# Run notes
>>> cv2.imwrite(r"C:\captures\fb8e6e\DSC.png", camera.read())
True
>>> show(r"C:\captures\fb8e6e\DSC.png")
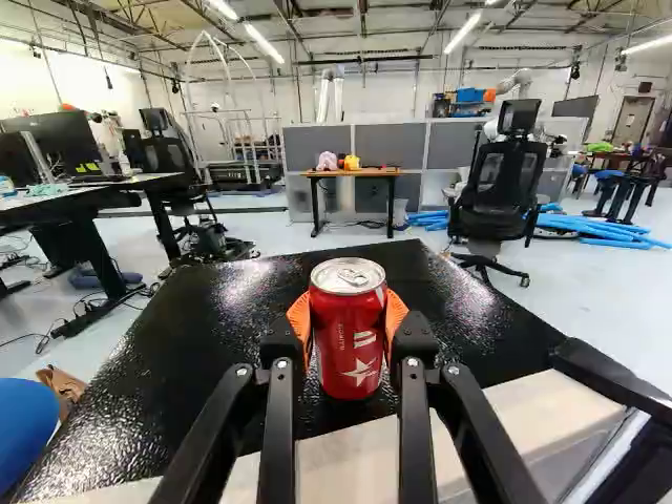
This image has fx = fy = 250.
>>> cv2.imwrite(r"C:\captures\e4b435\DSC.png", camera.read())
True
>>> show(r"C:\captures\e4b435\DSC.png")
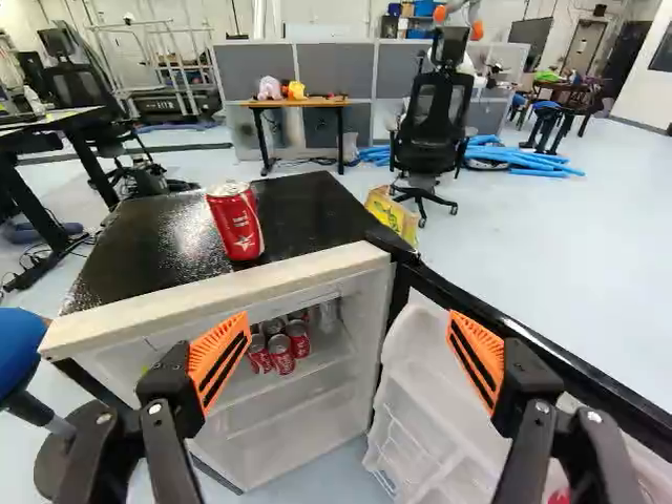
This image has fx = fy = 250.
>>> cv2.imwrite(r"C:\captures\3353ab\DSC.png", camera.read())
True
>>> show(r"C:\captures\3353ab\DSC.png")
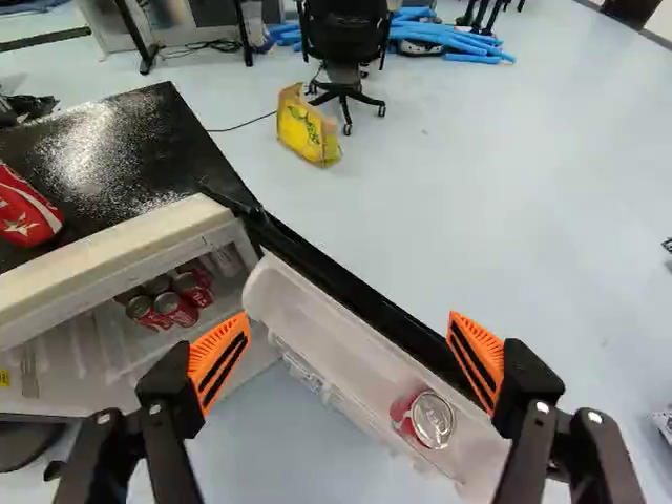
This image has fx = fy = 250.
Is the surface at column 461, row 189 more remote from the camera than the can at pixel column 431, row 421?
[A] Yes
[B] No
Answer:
A
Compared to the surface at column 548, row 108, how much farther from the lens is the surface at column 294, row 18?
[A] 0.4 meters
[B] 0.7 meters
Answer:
A
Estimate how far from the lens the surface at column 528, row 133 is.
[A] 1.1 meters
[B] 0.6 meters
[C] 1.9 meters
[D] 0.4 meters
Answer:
C
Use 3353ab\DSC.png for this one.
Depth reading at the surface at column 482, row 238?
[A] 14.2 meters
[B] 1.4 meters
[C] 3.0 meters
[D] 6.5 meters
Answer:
B
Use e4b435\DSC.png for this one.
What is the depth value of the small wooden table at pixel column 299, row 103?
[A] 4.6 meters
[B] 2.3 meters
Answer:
B
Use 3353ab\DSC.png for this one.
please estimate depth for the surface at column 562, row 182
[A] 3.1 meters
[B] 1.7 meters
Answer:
B
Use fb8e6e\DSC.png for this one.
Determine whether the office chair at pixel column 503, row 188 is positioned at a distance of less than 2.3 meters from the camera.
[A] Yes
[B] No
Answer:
A
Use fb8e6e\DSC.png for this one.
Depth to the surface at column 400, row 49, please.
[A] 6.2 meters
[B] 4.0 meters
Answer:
A
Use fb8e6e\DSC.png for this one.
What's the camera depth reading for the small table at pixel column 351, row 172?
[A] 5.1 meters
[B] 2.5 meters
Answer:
B
